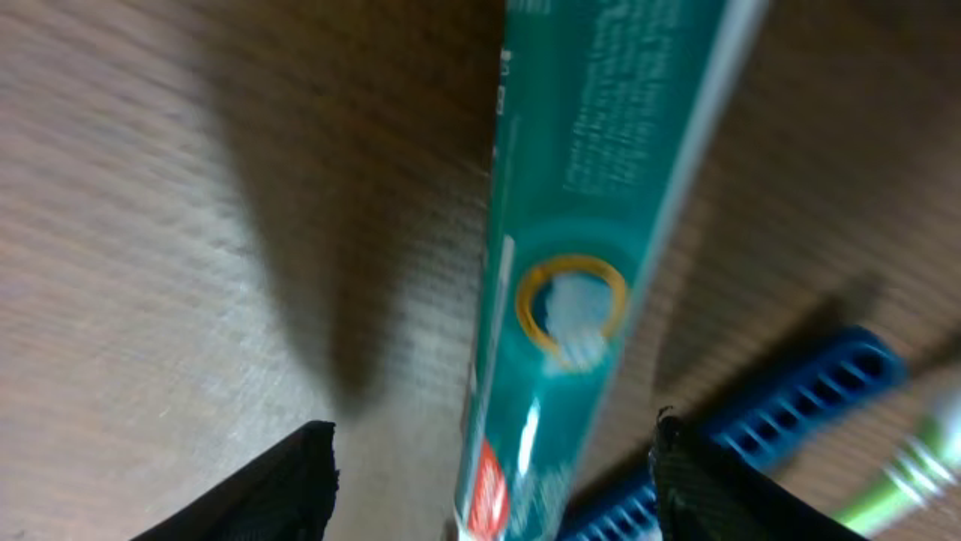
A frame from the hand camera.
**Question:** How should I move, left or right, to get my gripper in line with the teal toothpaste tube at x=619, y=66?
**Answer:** right

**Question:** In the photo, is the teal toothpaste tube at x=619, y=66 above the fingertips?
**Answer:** yes

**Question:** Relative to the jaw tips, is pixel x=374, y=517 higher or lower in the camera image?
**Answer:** lower

